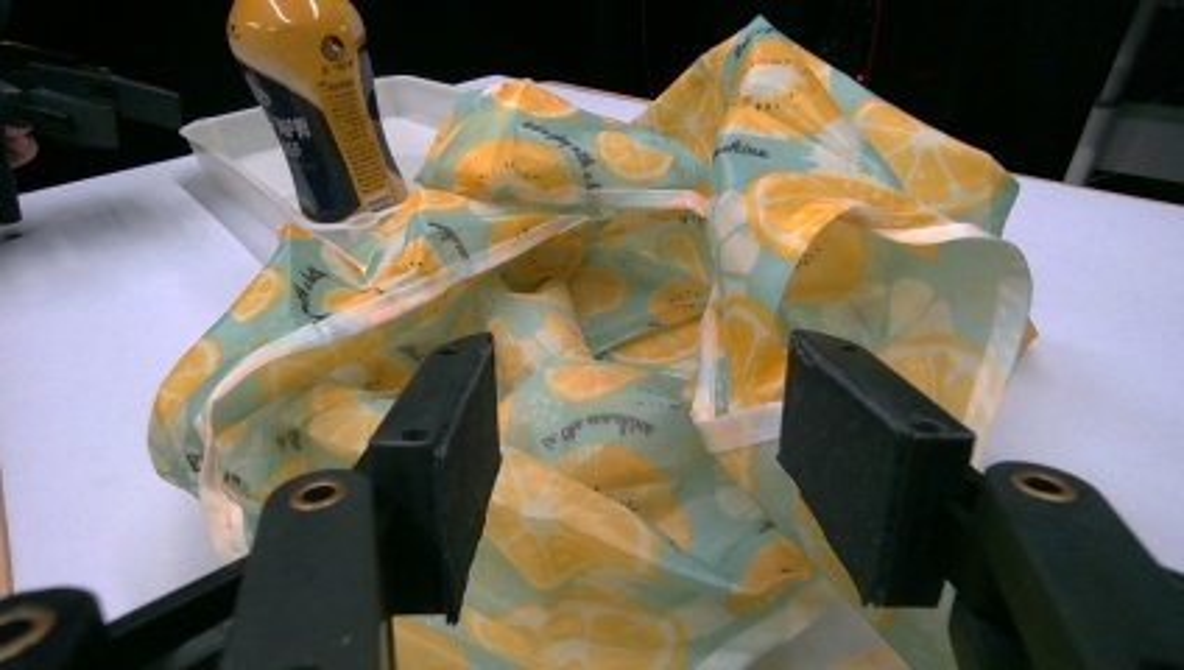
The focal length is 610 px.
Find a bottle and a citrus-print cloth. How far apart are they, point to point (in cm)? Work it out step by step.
Bottle: pixel (297, 37), depth ≈ 27.9 cm
Citrus-print cloth: pixel (652, 241), depth ≈ 27.9 cm
Gap across the image ≈ 18.9 cm
Depth gap = 27.9 - 27.9 = 0.0 cm
Straight-line distance = sqrt(gap across the image^2 + depth gap^2) = sqrt(18.9^2 + 0.0^2) = 18.9 cm
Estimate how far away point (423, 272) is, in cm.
20.2
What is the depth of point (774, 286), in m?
0.13
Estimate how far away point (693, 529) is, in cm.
16.9
